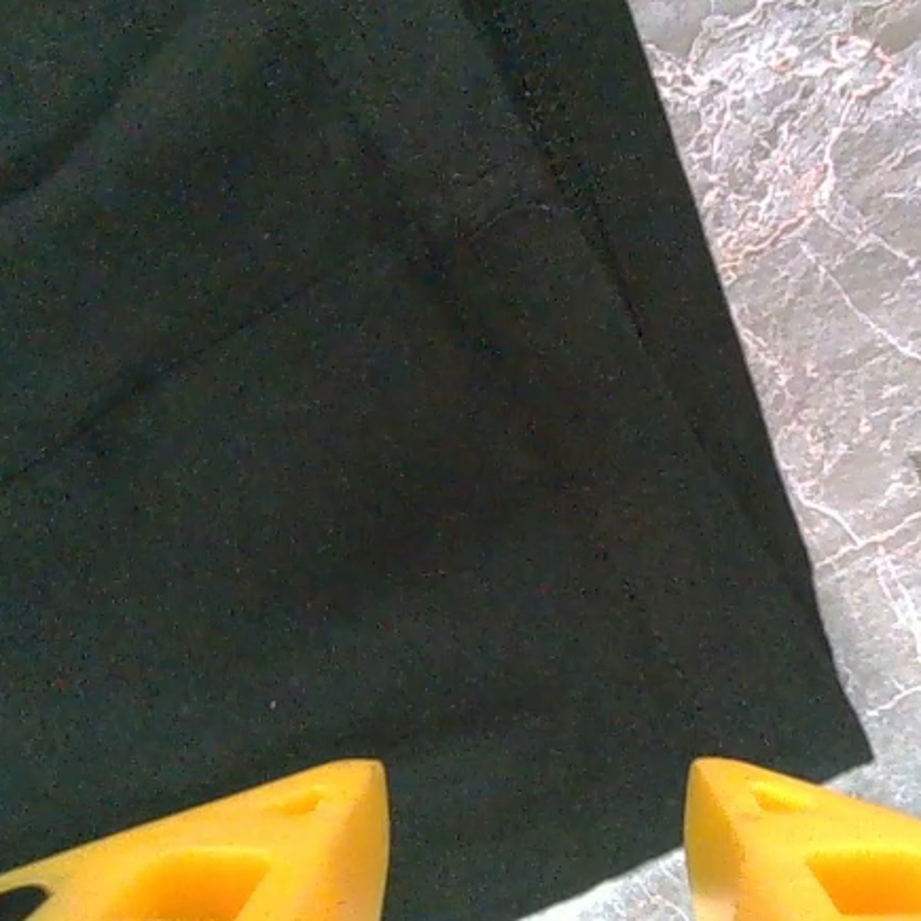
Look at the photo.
The estimated depth of the shirt @ (231, 367) from the camera is 13 centimetres.
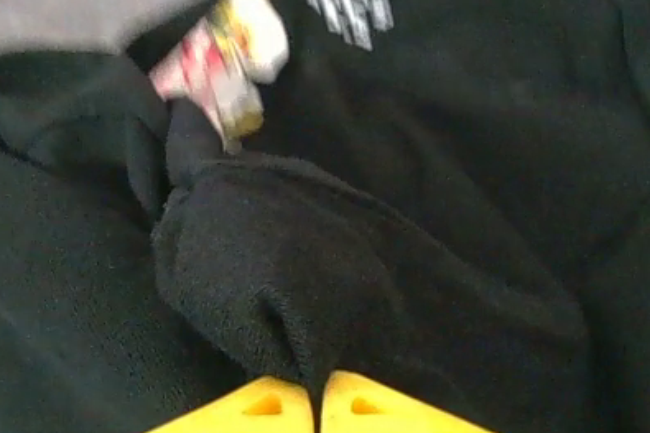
The estimated depth of the black t-shirt @ (446, 152) from the camera is 26 centimetres.
